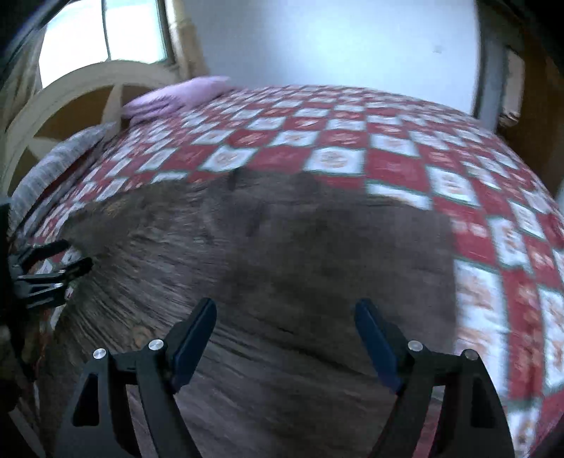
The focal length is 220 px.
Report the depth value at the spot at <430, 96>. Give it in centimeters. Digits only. 121.7
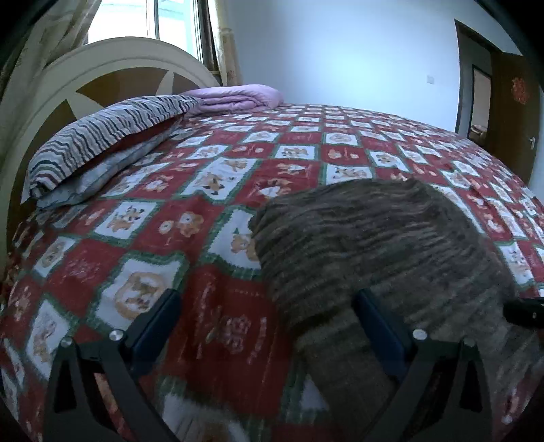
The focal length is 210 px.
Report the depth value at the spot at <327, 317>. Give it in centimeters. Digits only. 9.1
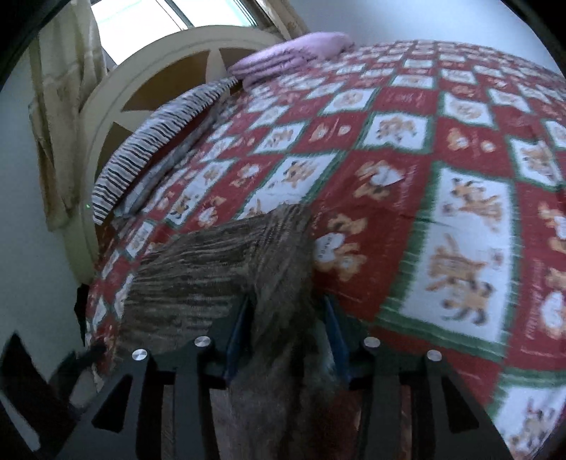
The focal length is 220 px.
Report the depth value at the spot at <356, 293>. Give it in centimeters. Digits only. 12.7
